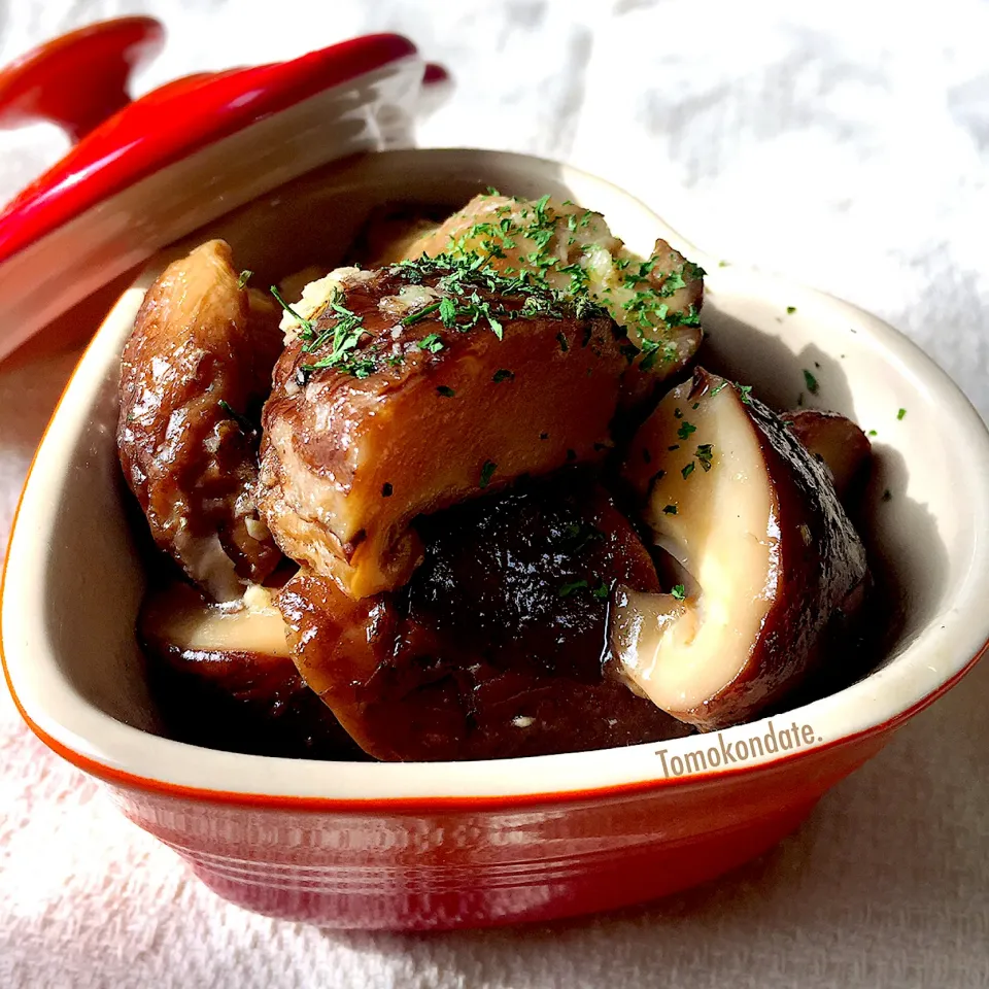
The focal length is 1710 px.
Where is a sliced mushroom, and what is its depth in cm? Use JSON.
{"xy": [731, 557], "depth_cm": 19.6}
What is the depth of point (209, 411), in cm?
21.2
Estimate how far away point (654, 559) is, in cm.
20.8
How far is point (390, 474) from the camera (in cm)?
18.6
